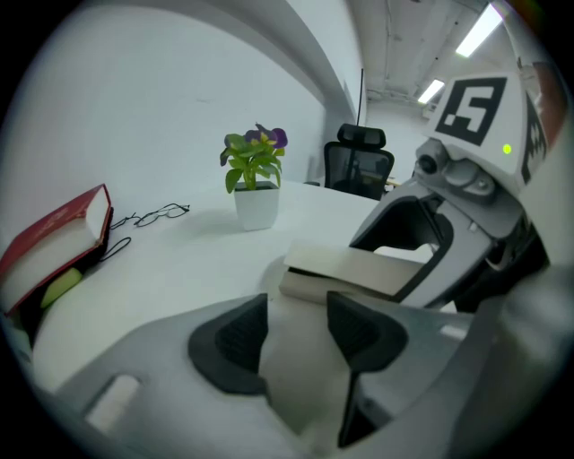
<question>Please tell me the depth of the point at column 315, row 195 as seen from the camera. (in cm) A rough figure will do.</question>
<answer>40</answer>
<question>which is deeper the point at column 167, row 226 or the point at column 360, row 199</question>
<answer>point at column 360, row 199</answer>
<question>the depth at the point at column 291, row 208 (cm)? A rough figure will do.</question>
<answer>30</answer>
